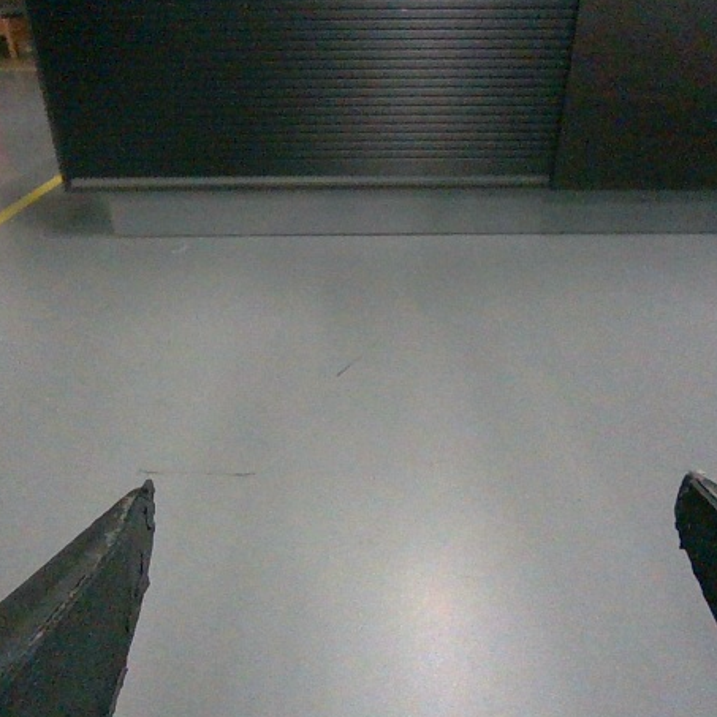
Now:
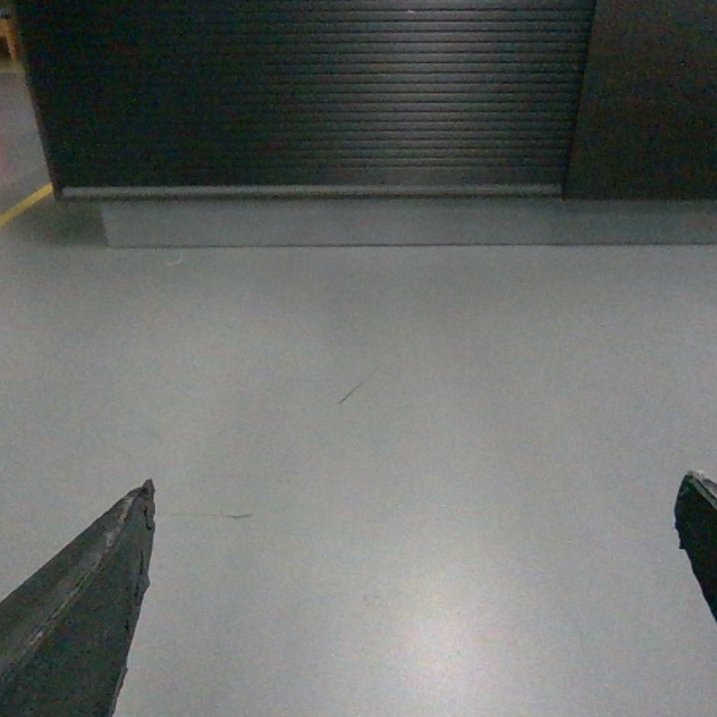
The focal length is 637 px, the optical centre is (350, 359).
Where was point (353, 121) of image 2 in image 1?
[350, 114]
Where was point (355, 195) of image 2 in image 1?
[352, 186]
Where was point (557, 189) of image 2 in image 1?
[545, 179]
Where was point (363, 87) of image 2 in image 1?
[359, 82]
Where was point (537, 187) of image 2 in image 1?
[527, 178]
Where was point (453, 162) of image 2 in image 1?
[446, 154]
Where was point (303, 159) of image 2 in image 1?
[302, 151]
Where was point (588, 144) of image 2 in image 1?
[575, 137]
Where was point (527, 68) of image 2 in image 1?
[517, 64]
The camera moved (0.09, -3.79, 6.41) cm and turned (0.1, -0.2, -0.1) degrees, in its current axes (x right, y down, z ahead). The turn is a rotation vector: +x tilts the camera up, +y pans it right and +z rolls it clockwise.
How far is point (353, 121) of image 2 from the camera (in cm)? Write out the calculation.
In image 1: (350, 114)
Lens distortion: small
Without the rotation = (350, 114) rotated by (-0.1, 0.2, 0.1) degrees = (353, 115)
Disparity in y = 115 − 121 = -6 px, too small to triangulate
Depth by eye ≈ 152.1 cm
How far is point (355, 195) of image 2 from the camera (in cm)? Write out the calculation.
In image 1: (352, 186)
Lens distortion: small
Without the rotation = (352, 186) rotated by (-0.1, 0.2, 0.1) degrees = (355, 187)
Disparity in y = 187 − 195 = -8 px, too small to triangulate
Depth by eye ≈ 161.1 cm
